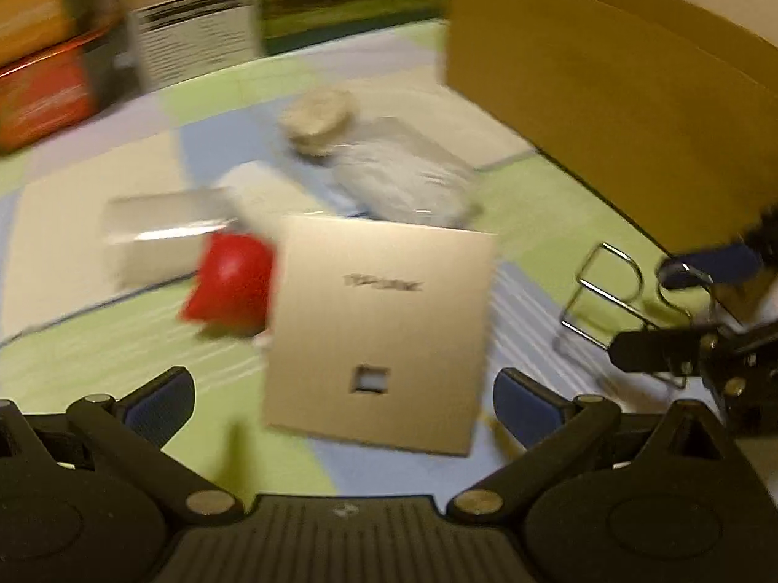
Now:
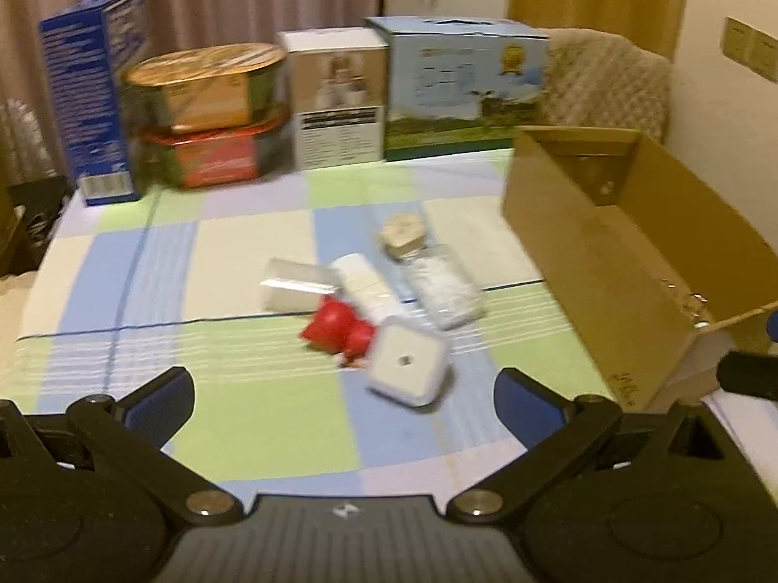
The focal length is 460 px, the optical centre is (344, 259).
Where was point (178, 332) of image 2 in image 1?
out of view
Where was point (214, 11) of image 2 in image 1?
out of view
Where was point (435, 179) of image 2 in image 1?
[339, 61]
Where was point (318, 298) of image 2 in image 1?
[201, 242]
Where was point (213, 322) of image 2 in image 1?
[42, 331]
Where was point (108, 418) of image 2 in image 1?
on the gripper
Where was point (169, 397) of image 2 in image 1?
on the gripper
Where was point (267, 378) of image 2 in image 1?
hidden
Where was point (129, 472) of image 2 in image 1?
on the gripper
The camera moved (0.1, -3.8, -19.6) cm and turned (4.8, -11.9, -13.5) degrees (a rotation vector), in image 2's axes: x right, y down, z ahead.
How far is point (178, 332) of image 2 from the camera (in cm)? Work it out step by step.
Match in image 1: out of view, so can't triangulate
Estimated depth ≈ 42.9 cm
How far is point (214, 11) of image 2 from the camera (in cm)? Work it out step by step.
Match in image 1: out of view, so can't triangulate
Estimated depth ≈ 134.2 cm
